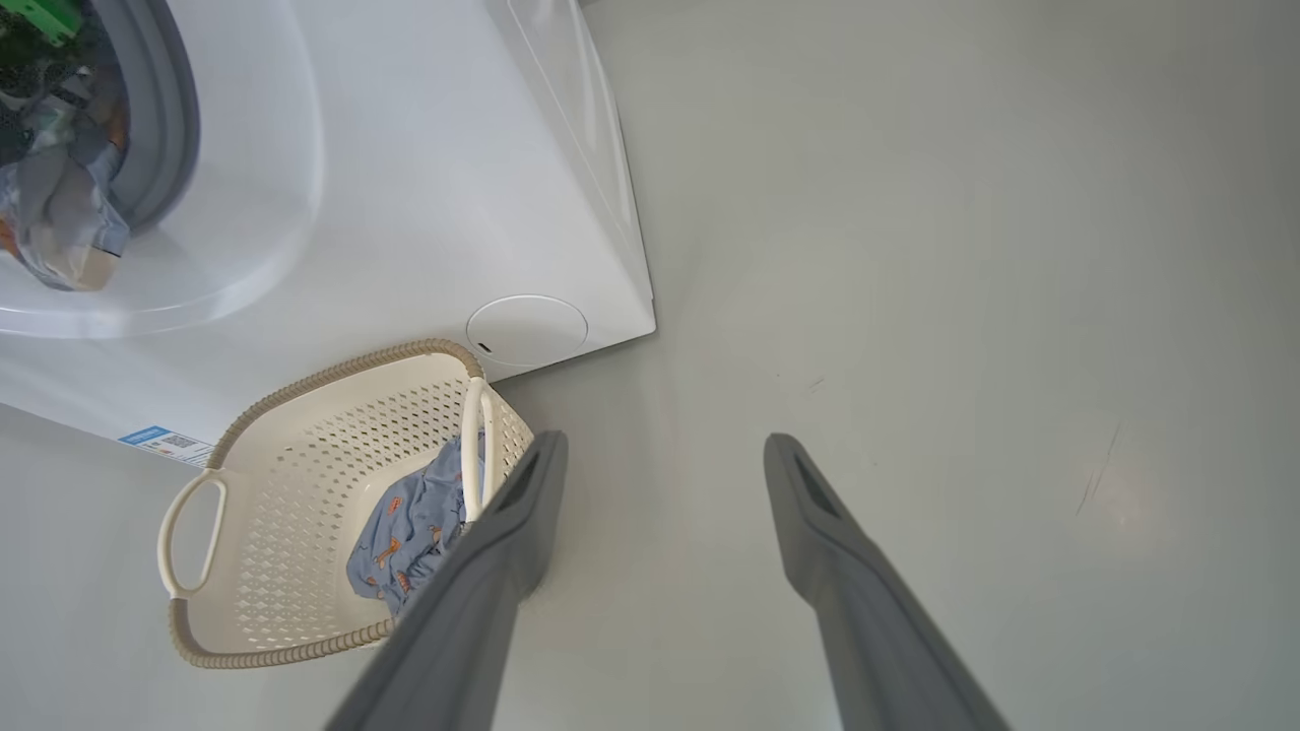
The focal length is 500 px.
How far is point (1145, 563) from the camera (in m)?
0.30
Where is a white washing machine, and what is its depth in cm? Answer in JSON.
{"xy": [372, 186], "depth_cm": 29.3}
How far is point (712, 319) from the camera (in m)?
0.48
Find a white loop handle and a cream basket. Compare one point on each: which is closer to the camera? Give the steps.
White loop handle: at (205, 478), depth ~ 40.6 cm
Cream basket: at (353, 427), depth ~ 46.8 cm
Compare the depths: 40.6 < 46.8
Answer: white loop handle
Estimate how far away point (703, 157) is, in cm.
58.0
